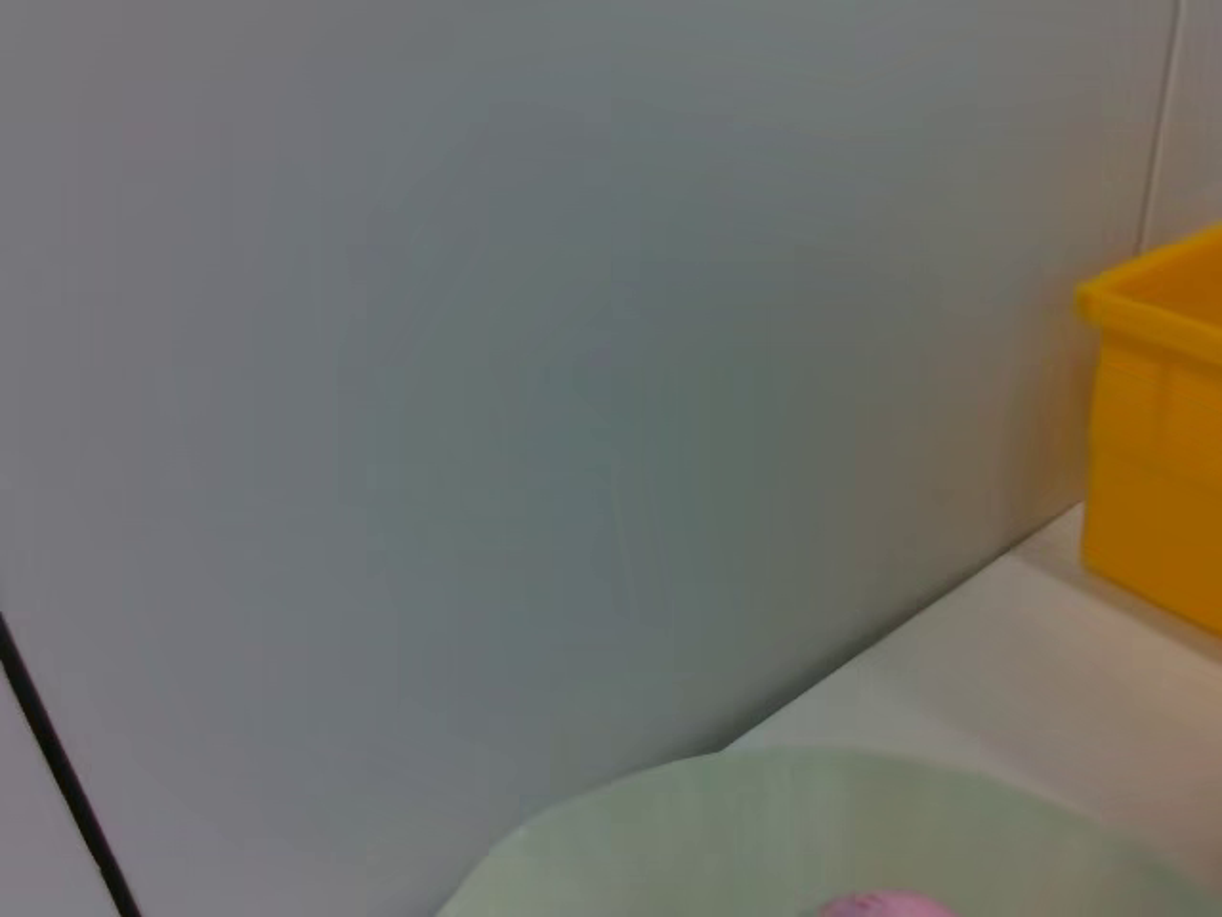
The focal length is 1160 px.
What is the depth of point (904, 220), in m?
0.351
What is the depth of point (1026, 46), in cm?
35.4
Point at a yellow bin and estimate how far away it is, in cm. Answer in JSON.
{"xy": [1152, 539], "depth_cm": 41.5}
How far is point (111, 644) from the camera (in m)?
0.246
